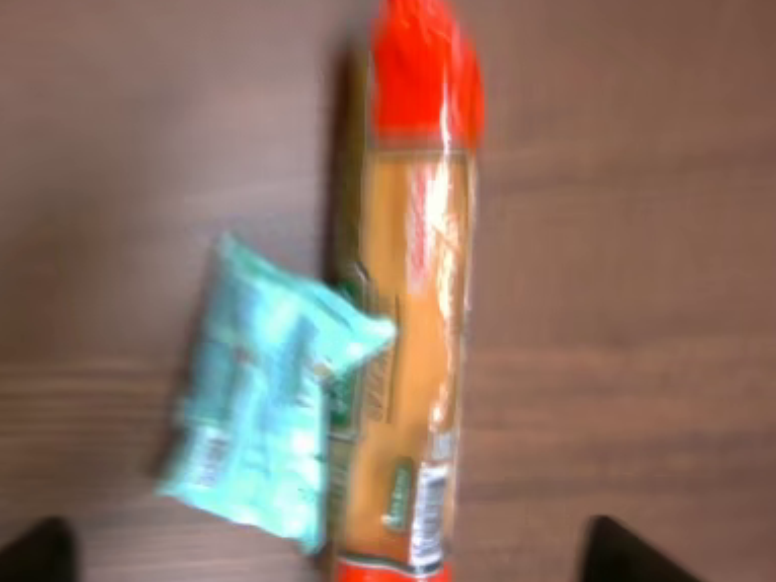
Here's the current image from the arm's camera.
The lateral move that lines the hand up with the small barcode at pixel (432, 479) is 5.3 cm to the right.
Seen from the wrist camera, the teal packet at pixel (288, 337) is offset from the fingertips by 1.2 cm to the left.
